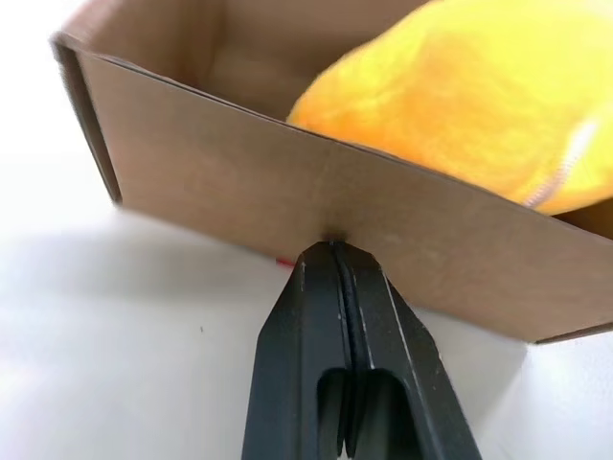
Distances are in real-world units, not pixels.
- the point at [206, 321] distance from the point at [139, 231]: 0.035 m.
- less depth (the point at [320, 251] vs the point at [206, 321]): The point at [320, 251].
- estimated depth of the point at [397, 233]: 0.087 m.
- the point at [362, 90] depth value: 0.095 m.
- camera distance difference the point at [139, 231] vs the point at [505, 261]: 0.027 m.
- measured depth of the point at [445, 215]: 0.077 m.
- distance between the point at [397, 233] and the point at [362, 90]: 0.037 m.
